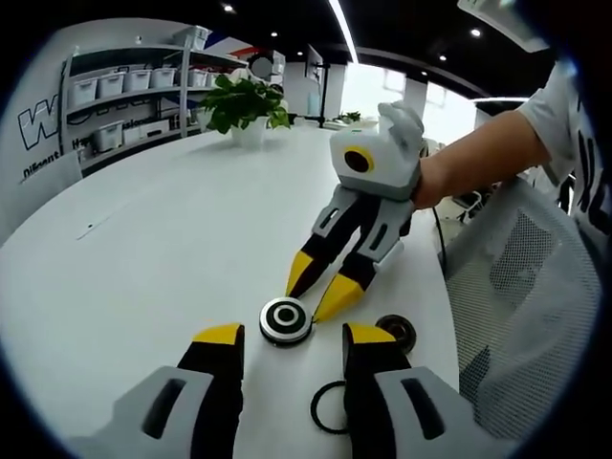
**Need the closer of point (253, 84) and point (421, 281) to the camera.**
Between point (253, 84) and point (421, 281), the one that comes first in depth is point (421, 281).

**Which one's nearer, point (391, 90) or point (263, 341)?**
Between point (391, 90) and point (263, 341), the lens is nearest to point (263, 341).

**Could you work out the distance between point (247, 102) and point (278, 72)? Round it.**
A straight line from point (247, 102) to point (278, 72) would be 4.13 m long.

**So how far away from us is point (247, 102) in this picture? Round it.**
The depth of point (247, 102) is 0.60 m.

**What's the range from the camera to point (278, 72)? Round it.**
From the look of it, point (278, 72) is 3.38 m from the camera.

